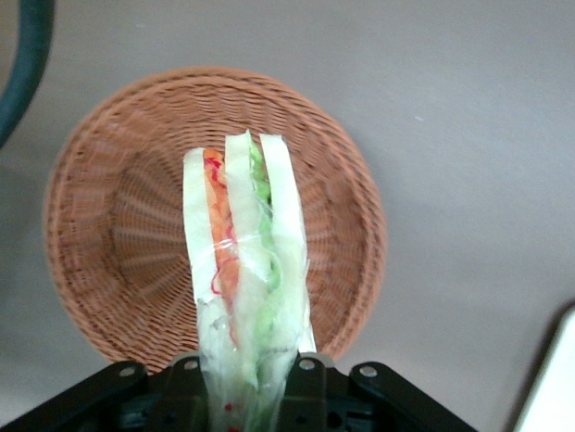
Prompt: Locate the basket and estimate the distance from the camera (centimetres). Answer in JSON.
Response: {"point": [128, 233], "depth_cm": 35}

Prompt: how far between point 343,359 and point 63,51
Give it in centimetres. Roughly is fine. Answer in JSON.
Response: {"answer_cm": 41}

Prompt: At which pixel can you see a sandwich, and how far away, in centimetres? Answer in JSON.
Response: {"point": [243, 270], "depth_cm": 13}

